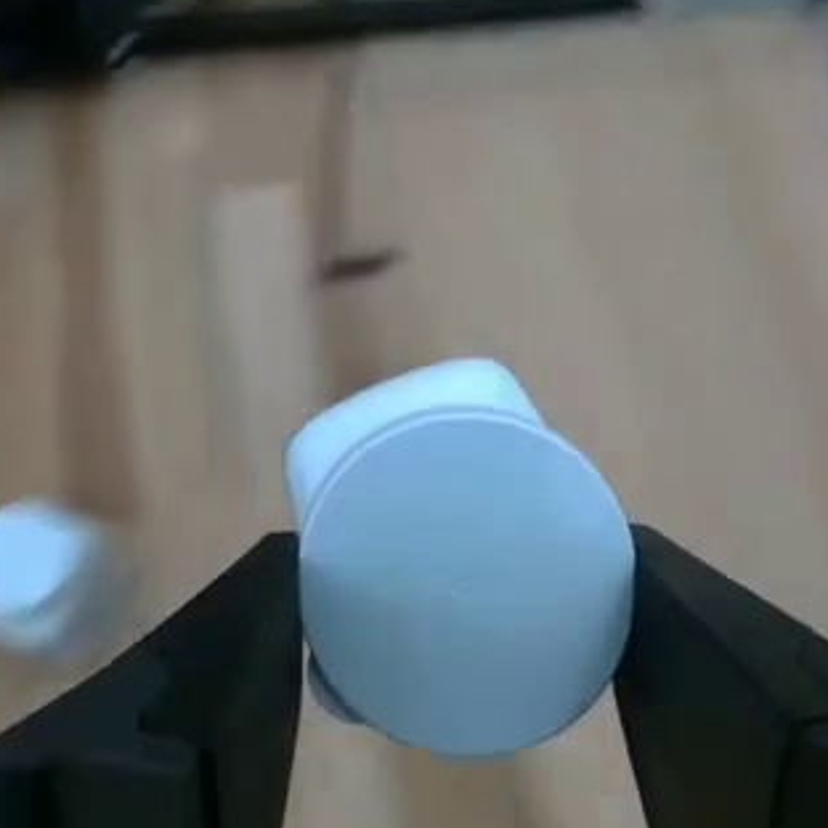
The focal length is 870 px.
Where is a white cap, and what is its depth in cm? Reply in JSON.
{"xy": [465, 542], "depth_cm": 9.7}
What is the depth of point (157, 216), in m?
0.475
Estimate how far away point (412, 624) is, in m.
0.097
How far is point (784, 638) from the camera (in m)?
0.075
